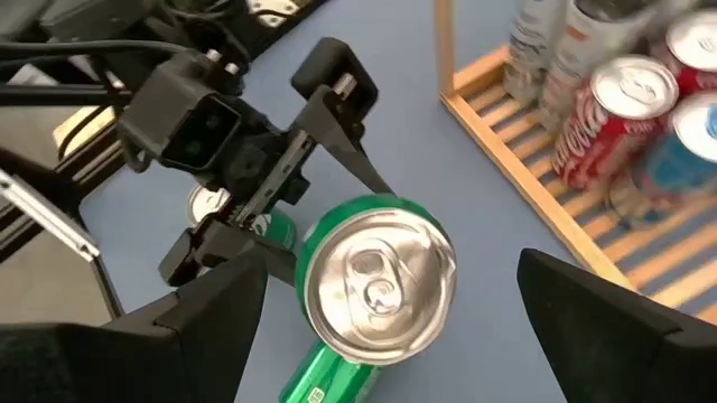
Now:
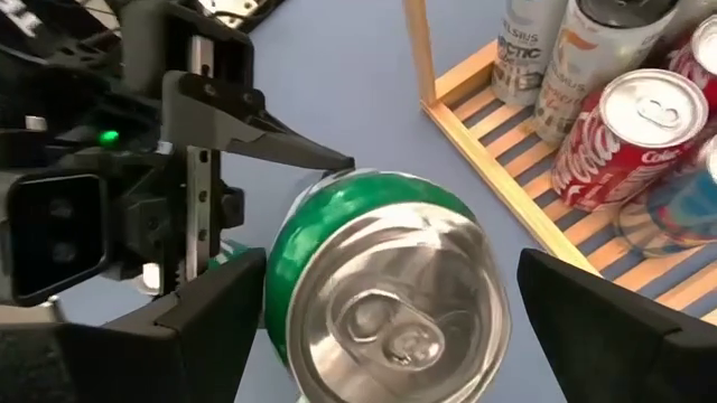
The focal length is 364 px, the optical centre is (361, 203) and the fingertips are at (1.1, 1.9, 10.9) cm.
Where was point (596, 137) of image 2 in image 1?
[589, 111]
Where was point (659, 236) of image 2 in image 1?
[641, 205]
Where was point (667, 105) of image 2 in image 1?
[646, 87]
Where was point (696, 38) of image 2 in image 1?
[671, 34]
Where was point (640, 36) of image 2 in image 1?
[625, 28]
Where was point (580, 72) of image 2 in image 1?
[577, 60]
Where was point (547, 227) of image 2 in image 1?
[548, 202]
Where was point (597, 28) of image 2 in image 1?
[591, 22]
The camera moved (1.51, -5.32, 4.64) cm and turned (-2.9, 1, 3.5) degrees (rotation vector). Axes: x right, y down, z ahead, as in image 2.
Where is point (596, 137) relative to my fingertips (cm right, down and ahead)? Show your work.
Match in image 1: (589, 111)
Lens distortion: small
Without the rotation = (589, 111) rotated by (2.9, -1, -3.5) degrees = (577, 79)
Disparity in y = 79 − 137 = -58 px
Pixels from centre = 79 − 203 = -124 px
Depth = (focal length × move down − pixels from centre × move ahead) ÷ disparity = (364 × (-5.32) − (-124) × 4.64) ÷ (-58) = (-1936.48 − (-575.36)) ÷ (-58) = -1361.12 ÷ (-58) = 23.5 cm
Right of the camera ≈ 15.4 cm
Down from the camera ≈ -4.3 cm
Offset = (right, down, depth) − fingertips = (15.4, -4.3, 23.5) − (1.1, 1.9, 10.9) = (14.3, -6.2, 12.6) cm
Is that point where the fingertips would close? no
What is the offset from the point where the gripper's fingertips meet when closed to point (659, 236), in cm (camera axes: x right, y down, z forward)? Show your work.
Match in image 1: (641, 205)
Lens distortion: small
Without the rotation = (641, 205) rotated by (2.9, -1, -3.5) degrees = (631, 170)
Disparity in y = 170 − 236 = -66 px
Pixels from centre = 170 − 203 = -33 px
Depth = (focal length × move down − pixels from centre × move ahead) ÷ disparity = (364 × (-5.32) − (-33) × 4.64) ÷ (-66) = (-1936.48 − (-153.12)) ÷ (-66) = -1783.36 ÷ (-66) = 27.0 cm
Right of the camera ≈ 22.4 cm
Down from the camera ≈ 2.5 cm
Offset = (right, down, depth) − fingertips = (22.4, 2.5, 27.0) − (1.1, 1.9, 10.9) = (21.3, 0.6, 16.1) cm
Is that point where the fingertips would close? no
